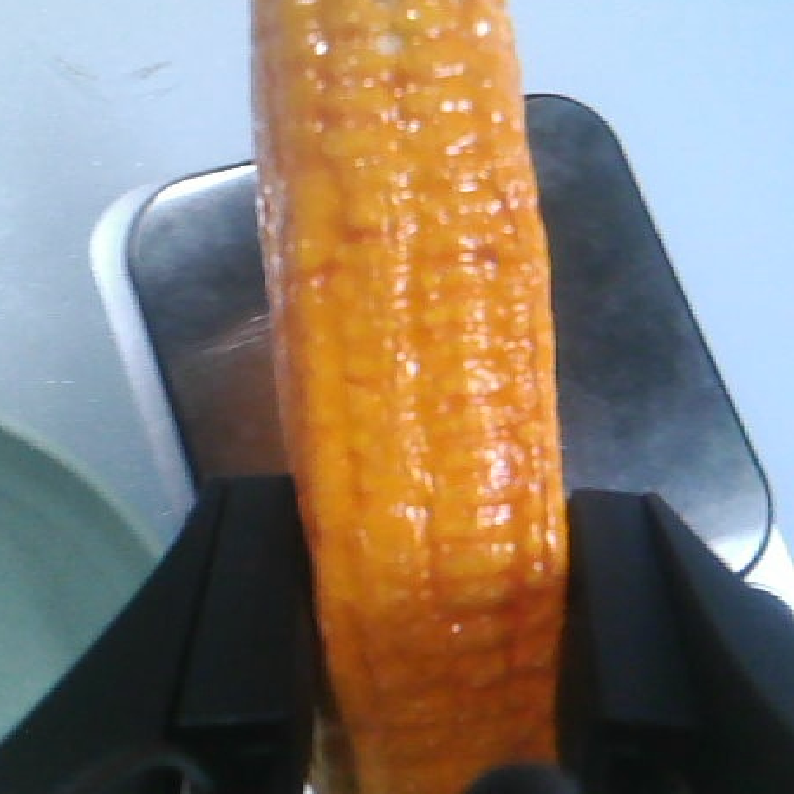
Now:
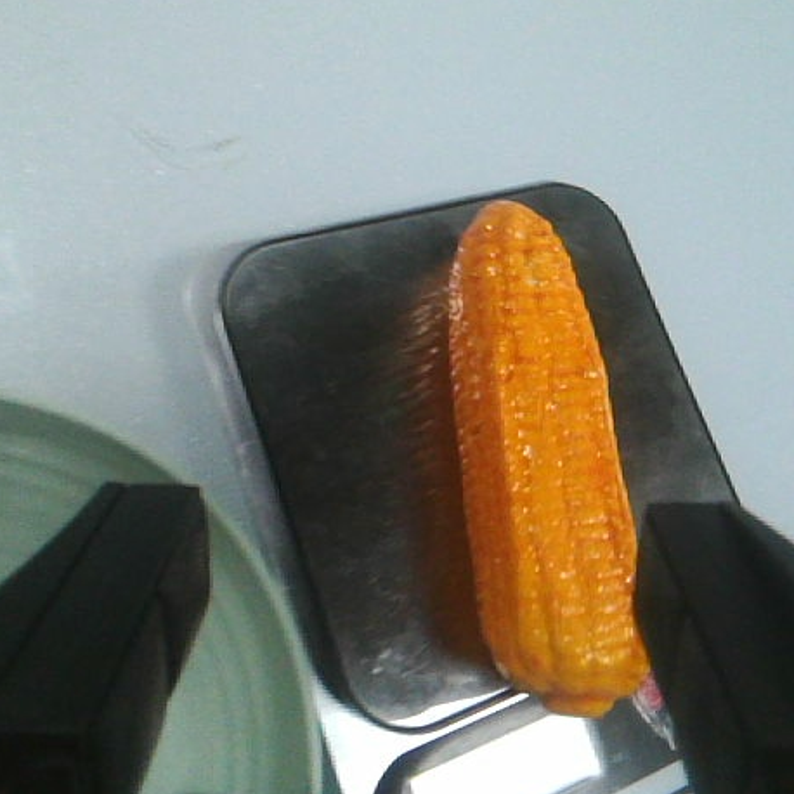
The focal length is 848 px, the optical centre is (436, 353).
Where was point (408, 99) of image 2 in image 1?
hidden
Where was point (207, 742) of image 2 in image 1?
hidden
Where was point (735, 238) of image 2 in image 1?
[755, 153]
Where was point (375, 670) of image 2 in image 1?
hidden
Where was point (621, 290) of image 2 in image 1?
[614, 217]
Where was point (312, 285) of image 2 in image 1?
[242, 225]
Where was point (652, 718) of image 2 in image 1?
hidden
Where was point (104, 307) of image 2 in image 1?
[13, 264]
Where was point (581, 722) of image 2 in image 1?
hidden
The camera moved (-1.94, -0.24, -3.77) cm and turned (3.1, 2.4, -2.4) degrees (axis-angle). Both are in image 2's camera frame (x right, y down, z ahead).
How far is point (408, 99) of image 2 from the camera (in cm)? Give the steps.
Match in image 1: hidden, so can't triangulate
Depth ≈ 32.3 cm
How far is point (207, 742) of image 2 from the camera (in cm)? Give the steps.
Match in image 1: hidden, so can't triangulate
Depth ≈ 22.9 cm
